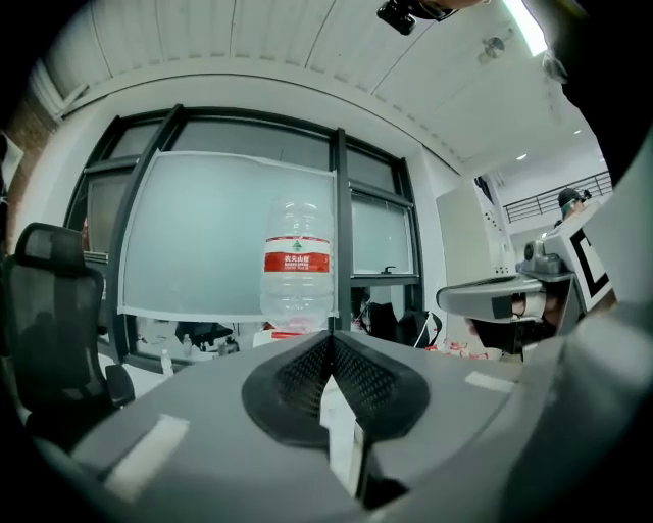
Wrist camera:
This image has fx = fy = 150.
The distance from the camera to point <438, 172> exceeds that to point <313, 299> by 3.5 feet.
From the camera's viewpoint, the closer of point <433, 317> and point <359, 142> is point <433, 317>.
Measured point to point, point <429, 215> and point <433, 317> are 3.2 feet apart.
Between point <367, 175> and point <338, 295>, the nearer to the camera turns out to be point <338, 295>.
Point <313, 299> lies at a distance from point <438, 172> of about 6.8 feet.
